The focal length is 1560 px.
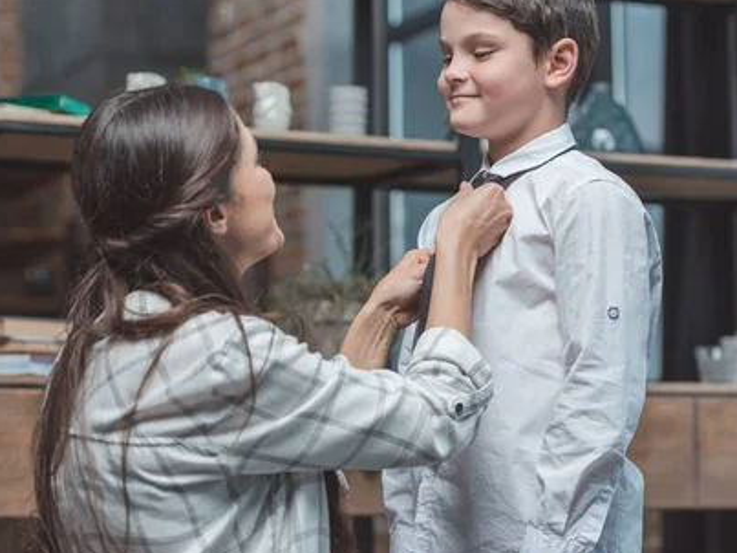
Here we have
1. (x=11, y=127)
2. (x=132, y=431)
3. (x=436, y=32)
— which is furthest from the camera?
(x=436, y=32)

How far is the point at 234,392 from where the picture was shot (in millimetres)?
1400

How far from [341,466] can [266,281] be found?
13.1 feet

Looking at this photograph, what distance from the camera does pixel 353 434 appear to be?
56.7 inches

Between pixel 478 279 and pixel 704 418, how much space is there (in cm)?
153

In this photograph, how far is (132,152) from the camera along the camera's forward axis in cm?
146

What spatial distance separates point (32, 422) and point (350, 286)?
2.37ft

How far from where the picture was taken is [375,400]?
145 centimetres

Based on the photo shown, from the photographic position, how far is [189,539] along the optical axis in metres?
1.41

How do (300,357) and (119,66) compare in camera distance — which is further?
(119,66)

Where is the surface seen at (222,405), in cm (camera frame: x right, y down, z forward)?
(-13, 12, 140)

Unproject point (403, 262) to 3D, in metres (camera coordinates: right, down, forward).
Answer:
(0.04, -0.02, 1.79)

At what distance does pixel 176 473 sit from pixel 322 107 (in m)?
3.69

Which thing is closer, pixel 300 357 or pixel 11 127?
pixel 300 357

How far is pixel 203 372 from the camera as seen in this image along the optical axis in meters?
1.39

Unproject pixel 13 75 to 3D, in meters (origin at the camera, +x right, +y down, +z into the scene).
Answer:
(-1.59, -0.90, 6.97)

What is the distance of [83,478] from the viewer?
1.43m

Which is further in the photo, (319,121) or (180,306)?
(319,121)

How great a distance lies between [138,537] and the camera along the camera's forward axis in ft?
4.63

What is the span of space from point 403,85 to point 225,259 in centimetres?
350

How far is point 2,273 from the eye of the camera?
7.05m

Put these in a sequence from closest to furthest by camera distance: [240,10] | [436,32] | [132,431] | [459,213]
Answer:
1. [132,431]
2. [459,213]
3. [436,32]
4. [240,10]

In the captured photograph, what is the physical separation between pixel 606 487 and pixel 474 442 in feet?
0.58
